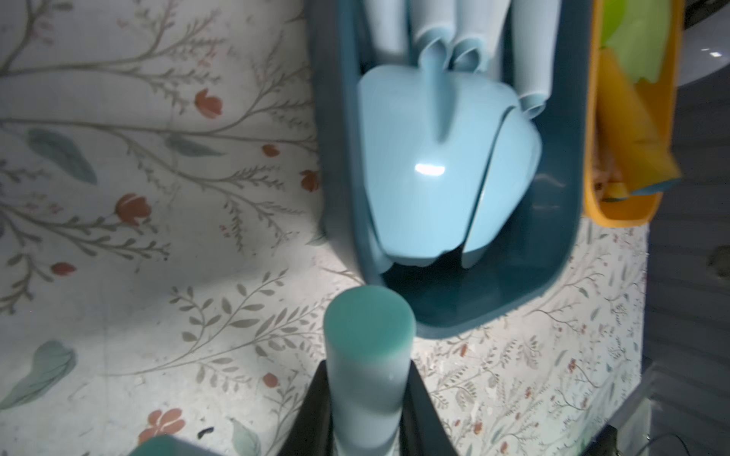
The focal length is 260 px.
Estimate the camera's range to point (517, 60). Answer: 0.141 metres
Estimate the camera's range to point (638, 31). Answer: 0.199 metres
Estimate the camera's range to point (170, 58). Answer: 0.109 metres
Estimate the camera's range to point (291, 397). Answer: 0.147 metres
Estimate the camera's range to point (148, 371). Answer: 0.113 metres
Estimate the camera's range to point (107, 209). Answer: 0.103 metres
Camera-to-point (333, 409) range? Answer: 0.075 metres
